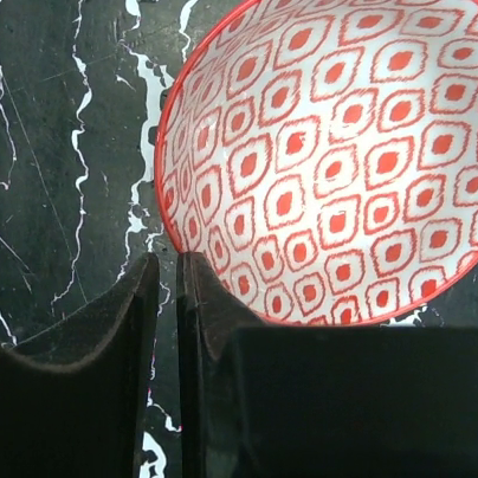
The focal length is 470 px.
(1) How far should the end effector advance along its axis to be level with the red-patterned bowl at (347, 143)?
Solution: roughly 55 millimetres
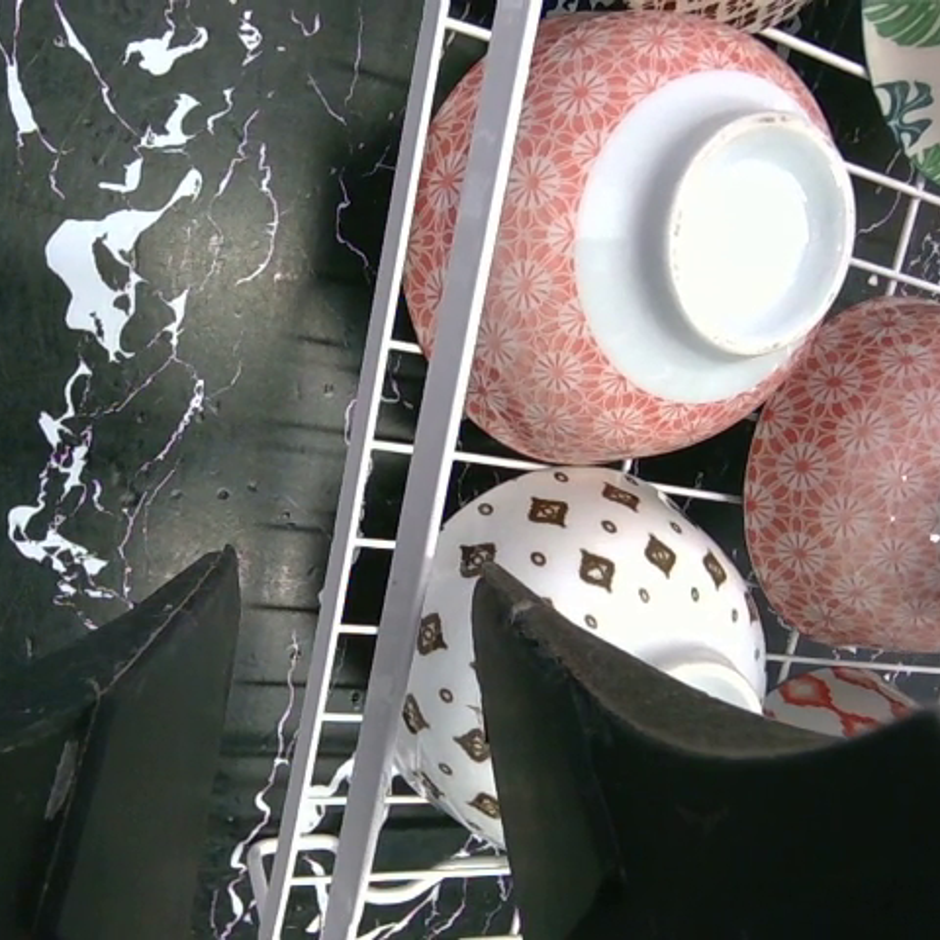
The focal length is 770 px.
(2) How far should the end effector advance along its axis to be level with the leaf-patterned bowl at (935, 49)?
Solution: roughly 144 millimetres
